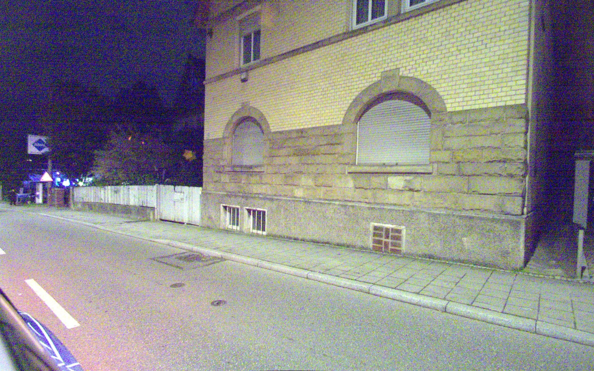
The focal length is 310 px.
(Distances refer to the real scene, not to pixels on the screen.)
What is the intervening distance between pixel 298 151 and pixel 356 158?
163 cm

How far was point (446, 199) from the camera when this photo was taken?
5.67 metres

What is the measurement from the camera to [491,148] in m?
5.22

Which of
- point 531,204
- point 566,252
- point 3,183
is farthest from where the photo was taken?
point 3,183

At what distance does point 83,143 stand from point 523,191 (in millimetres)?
31555

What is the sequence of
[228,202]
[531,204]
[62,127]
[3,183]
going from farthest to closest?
1. [3,183]
2. [62,127]
3. [228,202]
4. [531,204]

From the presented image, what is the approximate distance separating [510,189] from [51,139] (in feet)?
112

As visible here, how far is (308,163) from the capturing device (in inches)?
309

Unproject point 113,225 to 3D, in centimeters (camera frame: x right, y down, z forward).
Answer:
(-703, 158, 1211)

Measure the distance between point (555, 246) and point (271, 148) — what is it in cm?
693

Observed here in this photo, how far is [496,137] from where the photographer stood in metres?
5.16

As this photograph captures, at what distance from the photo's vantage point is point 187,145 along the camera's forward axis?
2404 cm

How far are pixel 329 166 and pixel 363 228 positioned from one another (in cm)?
166

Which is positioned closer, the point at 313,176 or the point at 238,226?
the point at 313,176

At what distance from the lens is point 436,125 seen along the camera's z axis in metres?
5.78

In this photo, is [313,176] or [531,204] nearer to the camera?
[531,204]

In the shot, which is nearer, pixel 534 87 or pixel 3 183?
pixel 534 87

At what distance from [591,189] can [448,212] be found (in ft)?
23.0

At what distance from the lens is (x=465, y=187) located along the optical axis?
5.48 meters

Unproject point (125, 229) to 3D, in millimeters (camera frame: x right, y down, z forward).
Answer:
(-5982, 1586, 11079)

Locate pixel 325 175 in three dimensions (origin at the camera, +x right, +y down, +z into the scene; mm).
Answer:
(802, -201, 7424)

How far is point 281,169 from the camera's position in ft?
27.5

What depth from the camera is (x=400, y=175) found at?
246 inches
